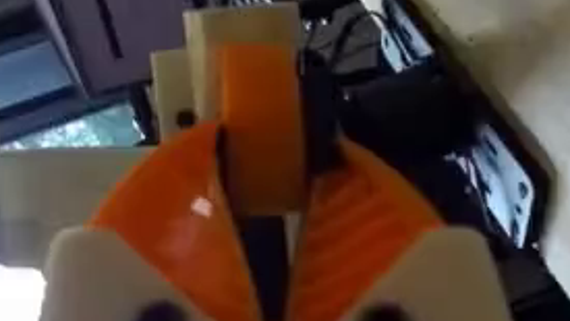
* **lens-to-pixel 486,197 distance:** 506 mm
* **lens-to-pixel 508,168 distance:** 457 mm
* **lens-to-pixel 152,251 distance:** 156 mm
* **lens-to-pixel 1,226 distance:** 364 mm
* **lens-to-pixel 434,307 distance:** 144 mm
